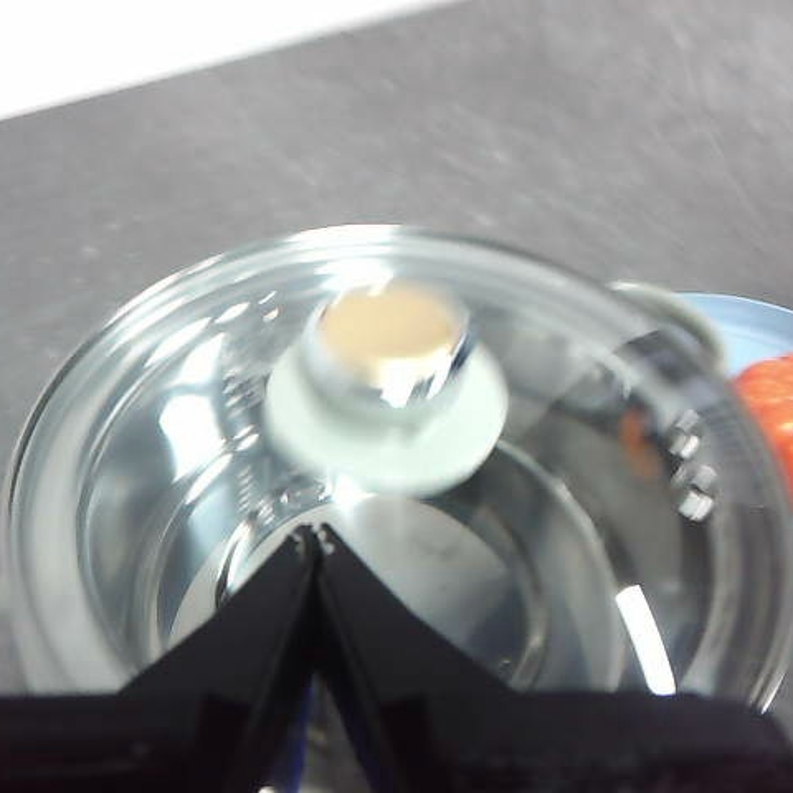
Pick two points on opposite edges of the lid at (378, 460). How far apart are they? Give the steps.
True size ≈ 24.2 cm
Edges: (17, 453), (775, 469)
Apparent size = √((775 - 17)² + (469 - 453)²) = 758 px
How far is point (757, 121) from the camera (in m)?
0.61
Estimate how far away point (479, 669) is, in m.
0.08
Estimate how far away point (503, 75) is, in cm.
67.8
